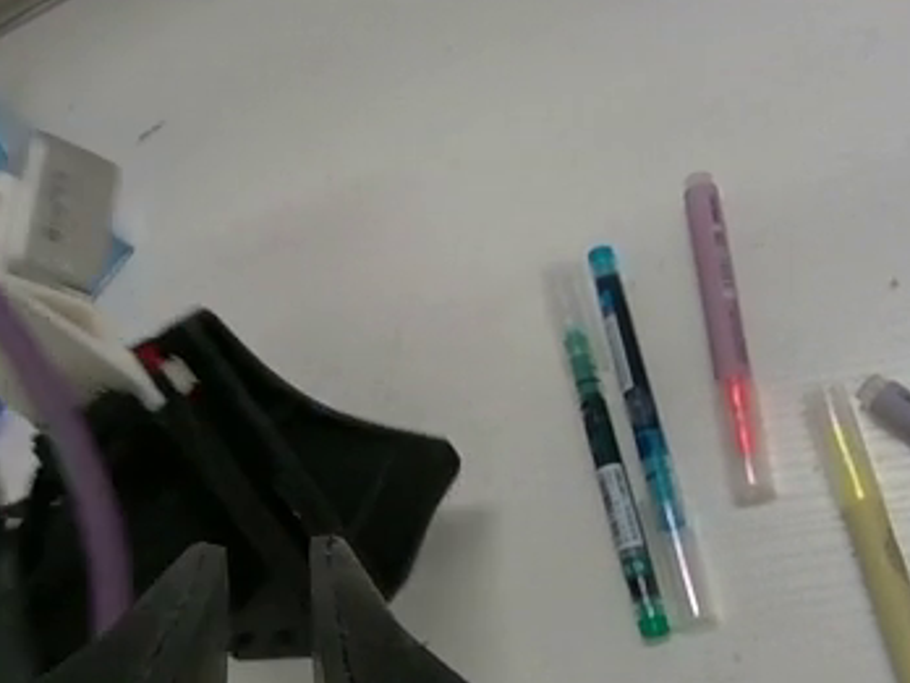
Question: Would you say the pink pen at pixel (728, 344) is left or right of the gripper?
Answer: right

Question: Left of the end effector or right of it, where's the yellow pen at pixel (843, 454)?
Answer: right

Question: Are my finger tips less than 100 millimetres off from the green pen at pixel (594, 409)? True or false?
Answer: false

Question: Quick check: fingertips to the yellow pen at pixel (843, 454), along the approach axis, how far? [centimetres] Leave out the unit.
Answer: 11.1

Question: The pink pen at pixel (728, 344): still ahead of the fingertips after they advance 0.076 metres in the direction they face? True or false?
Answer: true

